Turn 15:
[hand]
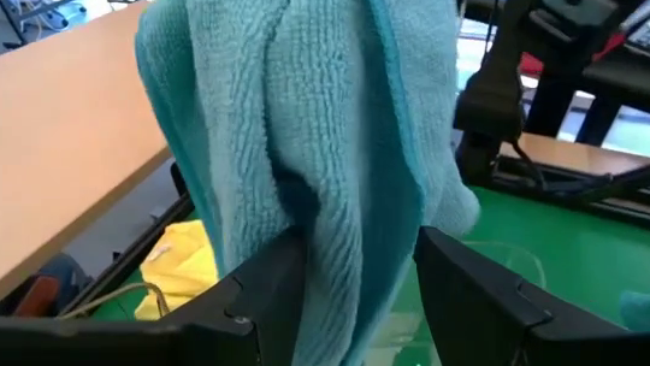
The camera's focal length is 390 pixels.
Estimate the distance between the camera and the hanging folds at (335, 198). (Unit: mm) 97 mm
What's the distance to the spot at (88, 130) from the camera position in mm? 723 mm
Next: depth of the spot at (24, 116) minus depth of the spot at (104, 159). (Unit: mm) 127 mm
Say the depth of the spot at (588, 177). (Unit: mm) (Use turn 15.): 573 mm
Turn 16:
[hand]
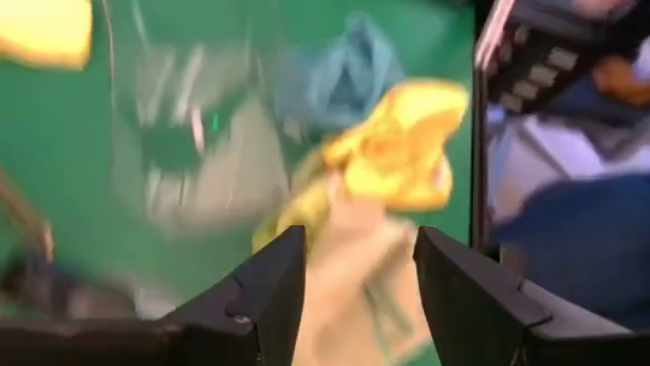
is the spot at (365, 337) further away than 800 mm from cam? No
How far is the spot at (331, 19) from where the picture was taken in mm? 544 mm
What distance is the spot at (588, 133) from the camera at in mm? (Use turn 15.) 788 mm
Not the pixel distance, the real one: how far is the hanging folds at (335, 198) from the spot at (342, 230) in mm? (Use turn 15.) 9 mm
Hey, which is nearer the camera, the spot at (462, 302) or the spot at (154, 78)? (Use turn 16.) The spot at (462, 302)
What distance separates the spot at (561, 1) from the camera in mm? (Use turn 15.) 160 mm
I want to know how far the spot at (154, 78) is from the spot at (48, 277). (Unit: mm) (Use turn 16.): 237 mm
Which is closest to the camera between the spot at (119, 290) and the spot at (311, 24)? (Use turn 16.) The spot at (119, 290)
